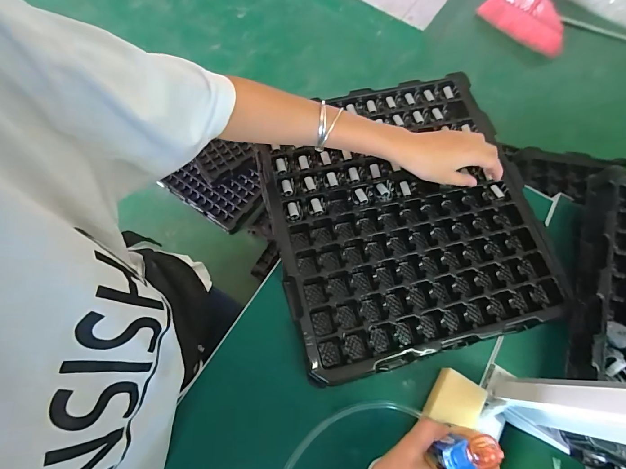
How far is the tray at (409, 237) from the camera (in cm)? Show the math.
Endpoints: (360, 90), (440, 351)
Actual span: about 38.4 cm
Span in the image = sqrt((440 - 360)^2 + (351 - 90)^2) = 273 px
Focal length: about 350 px
Depth = focal length * actual span / span in the image = 350 * 38.4 / 273 = 49.2 cm
